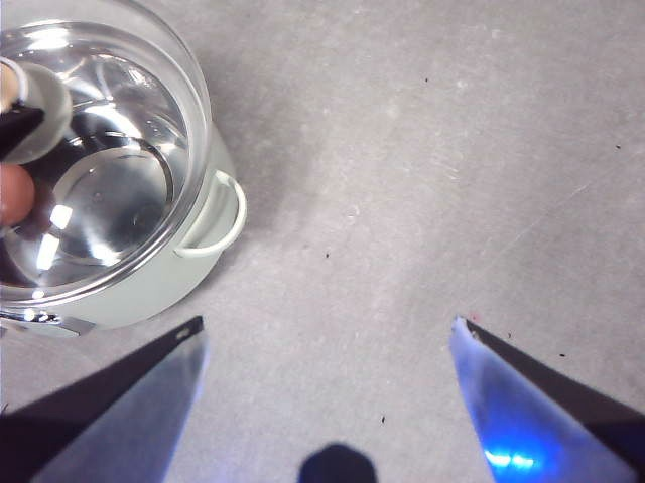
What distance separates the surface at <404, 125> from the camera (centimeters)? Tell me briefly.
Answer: The surface at <404, 125> sits about 50.7 centimetres away.
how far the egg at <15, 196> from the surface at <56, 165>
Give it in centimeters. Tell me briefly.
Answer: Around 6.1 centimetres.
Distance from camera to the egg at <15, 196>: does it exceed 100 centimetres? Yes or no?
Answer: no
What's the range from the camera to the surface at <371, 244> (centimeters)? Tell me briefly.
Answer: I'd say 47.0 centimetres.
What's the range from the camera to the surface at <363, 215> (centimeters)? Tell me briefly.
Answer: 47.8 centimetres from the camera.
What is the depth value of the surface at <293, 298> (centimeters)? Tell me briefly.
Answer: It's roughly 45.3 centimetres from the lens.
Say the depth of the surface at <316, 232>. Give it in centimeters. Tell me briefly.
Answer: Approximately 47.2 centimetres.
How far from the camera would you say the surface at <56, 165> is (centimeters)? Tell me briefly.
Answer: That's 44.3 centimetres.
